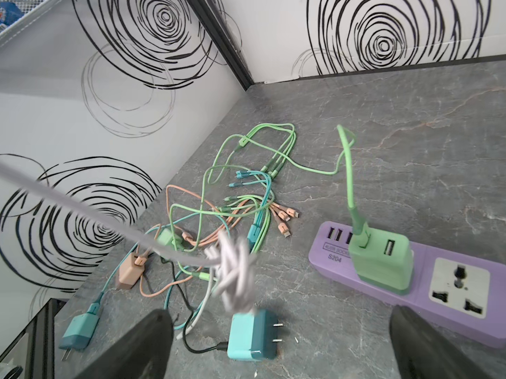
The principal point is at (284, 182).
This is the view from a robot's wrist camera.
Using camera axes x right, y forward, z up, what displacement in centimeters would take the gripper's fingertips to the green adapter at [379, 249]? (7.4, 7.7, 0.6)
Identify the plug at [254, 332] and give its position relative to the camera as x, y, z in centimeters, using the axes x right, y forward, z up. (-2.6, 23.6, -13.9)
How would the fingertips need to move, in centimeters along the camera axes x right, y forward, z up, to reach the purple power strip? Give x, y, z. (14.2, 6.0, -3.9)
